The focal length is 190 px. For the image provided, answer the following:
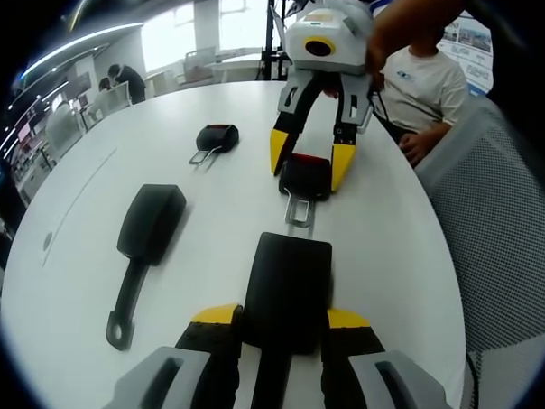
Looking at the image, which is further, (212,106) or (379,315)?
(212,106)

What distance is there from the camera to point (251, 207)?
184 mm

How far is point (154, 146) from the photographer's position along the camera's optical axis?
28.7 cm

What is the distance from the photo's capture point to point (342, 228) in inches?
6.51

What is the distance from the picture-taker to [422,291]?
117 millimetres

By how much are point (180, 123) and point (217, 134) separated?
18.0cm

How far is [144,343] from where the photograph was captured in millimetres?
92

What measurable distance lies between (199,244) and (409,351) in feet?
0.642

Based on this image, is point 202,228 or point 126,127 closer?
point 202,228

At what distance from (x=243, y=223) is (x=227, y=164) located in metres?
0.095

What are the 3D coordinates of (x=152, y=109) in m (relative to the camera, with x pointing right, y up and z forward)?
(-0.394, 0.320, 0.487)

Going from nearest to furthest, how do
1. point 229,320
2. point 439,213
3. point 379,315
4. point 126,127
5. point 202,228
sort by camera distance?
point 229,320 < point 379,315 < point 202,228 < point 439,213 < point 126,127

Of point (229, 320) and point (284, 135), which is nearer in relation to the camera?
point (229, 320)

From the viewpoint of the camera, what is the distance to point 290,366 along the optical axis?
89mm

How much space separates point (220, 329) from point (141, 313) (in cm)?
9.1

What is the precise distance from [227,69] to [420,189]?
231.1 centimetres

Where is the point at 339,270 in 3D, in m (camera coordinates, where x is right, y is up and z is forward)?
(0.053, -0.051, 0.138)

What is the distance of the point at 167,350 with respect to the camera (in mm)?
52

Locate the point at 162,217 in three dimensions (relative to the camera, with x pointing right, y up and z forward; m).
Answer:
(-0.096, -0.009, 0.150)

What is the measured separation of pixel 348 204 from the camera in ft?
0.609

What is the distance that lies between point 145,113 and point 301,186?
0.592 metres

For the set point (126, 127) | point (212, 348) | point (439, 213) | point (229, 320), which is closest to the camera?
point (212, 348)

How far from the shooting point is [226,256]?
14.8 centimetres
